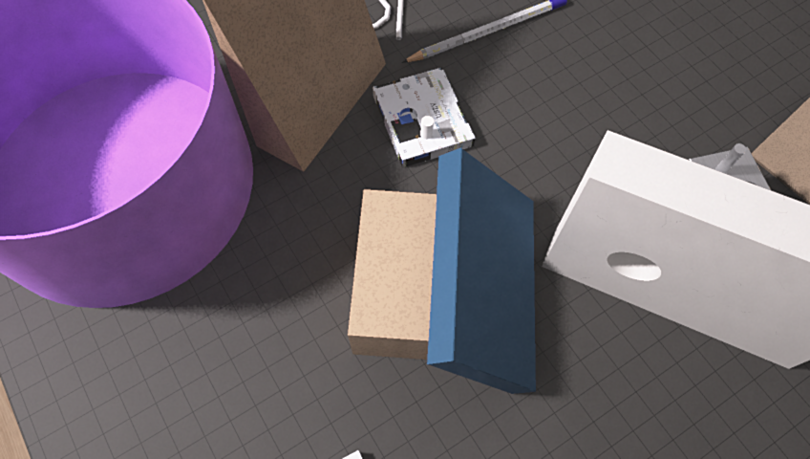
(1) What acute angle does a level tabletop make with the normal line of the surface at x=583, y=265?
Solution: Around 0 degrees
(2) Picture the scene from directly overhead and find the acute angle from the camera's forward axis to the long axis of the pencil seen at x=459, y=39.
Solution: Around 63 degrees
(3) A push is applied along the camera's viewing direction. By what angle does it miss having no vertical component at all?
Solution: Around 65 degrees
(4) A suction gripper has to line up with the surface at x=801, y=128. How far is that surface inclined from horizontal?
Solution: Around 15 degrees
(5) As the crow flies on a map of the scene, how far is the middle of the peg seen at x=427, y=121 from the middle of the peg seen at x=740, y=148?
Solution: Around 20 cm
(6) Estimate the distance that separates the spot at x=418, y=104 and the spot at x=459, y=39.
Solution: Around 7 cm
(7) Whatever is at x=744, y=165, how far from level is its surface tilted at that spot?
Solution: Around 0 degrees
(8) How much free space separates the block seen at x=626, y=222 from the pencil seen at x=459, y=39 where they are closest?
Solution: Around 17 cm
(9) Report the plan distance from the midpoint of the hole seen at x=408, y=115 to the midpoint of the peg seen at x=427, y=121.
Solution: Around 2 cm
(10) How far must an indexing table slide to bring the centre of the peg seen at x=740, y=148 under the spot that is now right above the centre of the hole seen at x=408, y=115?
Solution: Around 21 cm
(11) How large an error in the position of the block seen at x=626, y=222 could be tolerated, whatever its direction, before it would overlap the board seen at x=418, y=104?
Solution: Around 9 cm
